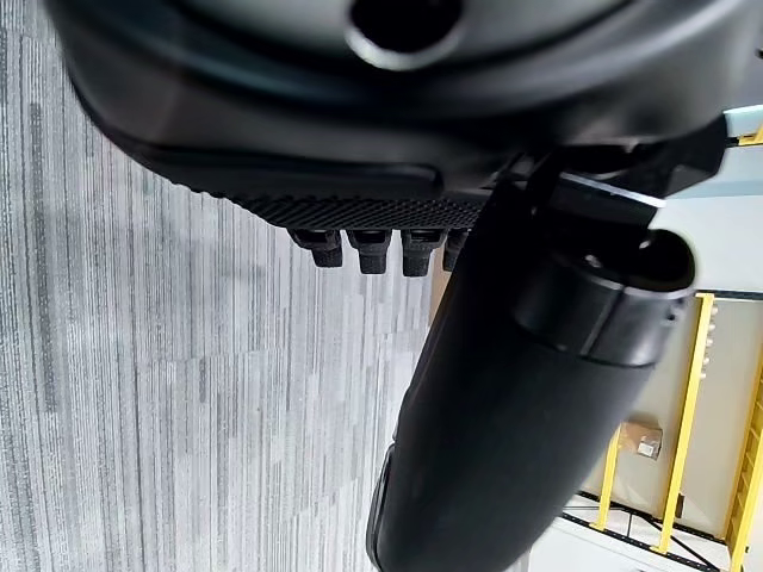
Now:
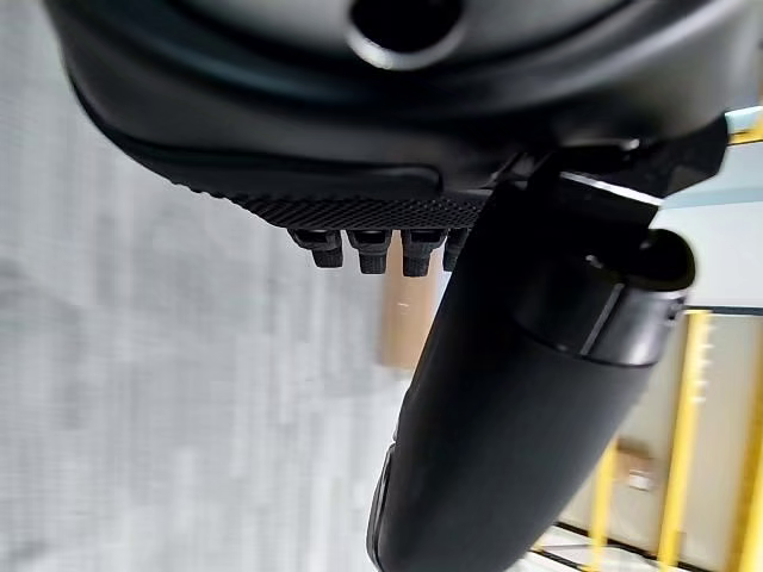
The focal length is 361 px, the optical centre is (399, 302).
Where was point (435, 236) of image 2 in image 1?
on the gripper
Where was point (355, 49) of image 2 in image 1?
on the gripper
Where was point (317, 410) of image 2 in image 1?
[387, 366]
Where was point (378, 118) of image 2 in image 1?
on the gripper
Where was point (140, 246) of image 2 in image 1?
hidden
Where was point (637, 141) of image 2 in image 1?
on the gripper
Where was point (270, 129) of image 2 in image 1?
on the gripper
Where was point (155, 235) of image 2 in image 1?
hidden
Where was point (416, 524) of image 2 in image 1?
on the gripper
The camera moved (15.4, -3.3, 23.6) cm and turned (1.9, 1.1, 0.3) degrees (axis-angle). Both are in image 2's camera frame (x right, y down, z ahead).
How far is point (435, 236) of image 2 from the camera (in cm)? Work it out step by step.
In image 1: it moves with the camera, so can't triangulate
Depth by eye ~ 13.1 cm
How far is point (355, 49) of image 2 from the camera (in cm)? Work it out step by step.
In image 1: it moves with the camera, so can't triangulate
Depth by eye ~ 4.4 cm
